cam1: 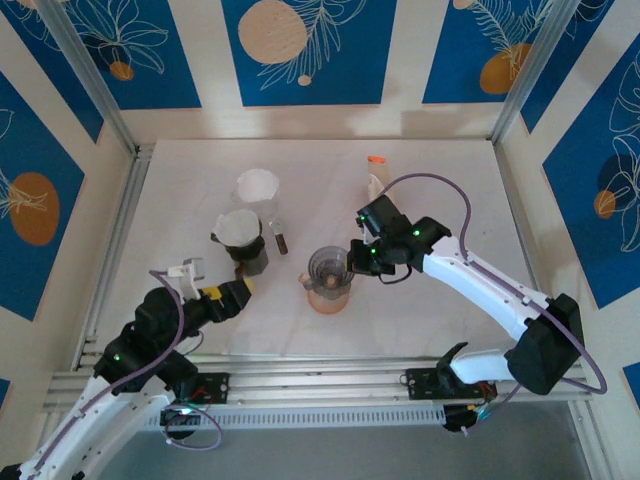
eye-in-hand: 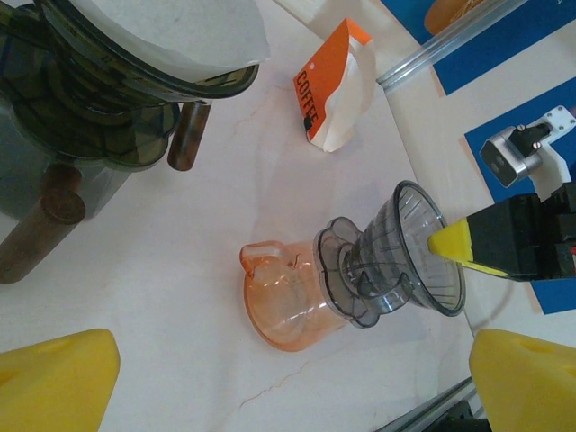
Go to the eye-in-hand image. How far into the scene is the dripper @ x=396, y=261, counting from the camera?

0.233m

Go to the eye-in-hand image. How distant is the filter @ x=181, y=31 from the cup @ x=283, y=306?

0.234m

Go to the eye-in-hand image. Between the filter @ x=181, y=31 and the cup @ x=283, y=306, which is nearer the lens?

the filter

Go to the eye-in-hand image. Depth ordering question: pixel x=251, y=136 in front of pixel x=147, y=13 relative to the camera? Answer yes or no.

no

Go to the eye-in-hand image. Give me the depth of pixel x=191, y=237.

0.316m

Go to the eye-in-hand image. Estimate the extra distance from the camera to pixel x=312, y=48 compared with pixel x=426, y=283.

0.422m

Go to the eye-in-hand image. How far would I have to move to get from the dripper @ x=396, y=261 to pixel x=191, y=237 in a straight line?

0.179m

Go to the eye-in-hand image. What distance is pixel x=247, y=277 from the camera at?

0.326m

